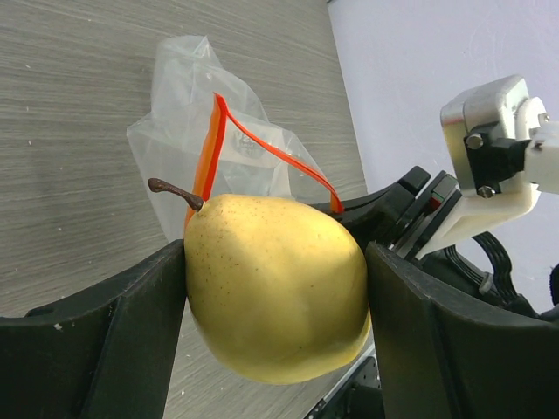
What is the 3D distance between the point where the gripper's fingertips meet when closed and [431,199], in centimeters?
8.4

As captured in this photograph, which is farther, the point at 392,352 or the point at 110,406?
the point at 392,352

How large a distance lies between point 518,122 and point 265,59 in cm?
45.5

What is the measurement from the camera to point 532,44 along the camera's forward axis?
0.570 metres

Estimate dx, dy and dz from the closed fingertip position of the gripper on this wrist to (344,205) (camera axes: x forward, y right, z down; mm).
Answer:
(73, 44, -20)

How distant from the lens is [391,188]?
0.579ft

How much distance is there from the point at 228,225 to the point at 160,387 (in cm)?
5.8

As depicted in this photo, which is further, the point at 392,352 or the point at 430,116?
the point at 430,116

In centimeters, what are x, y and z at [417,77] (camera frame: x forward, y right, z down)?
(68.5, 27.8, -26.9)

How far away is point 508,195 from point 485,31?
64.0 cm

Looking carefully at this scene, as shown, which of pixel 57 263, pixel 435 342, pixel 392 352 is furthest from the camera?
pixel 57 263

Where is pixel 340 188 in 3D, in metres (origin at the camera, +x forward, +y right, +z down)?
(0.631, 0.111, -0.040)

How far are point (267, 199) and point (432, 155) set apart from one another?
25.58 inches

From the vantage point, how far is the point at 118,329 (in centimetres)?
8.2

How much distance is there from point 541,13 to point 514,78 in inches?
23.67

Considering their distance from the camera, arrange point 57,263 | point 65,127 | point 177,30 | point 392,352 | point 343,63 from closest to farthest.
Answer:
point 392,352 → point 57,263 → point 65,127 → point 177,30 → point 343,63

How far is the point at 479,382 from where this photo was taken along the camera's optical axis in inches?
2.48

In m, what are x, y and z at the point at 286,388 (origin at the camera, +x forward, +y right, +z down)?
(0.439, 0.009, 0.229)

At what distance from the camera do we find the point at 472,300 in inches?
3.35

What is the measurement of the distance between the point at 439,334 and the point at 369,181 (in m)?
0.682

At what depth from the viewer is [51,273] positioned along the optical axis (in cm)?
26.1

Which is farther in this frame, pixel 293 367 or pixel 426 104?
pixel 426 104

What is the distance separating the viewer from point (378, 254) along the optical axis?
0.418 feet

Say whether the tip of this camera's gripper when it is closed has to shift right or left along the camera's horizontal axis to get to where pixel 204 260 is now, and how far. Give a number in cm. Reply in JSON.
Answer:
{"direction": "left", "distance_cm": 2.4}

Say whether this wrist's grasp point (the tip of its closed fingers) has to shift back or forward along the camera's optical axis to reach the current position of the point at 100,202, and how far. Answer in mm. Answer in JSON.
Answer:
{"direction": "forward", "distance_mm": 148}

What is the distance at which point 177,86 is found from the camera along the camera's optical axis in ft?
1.256

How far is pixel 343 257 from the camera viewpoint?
12.3 centimetres
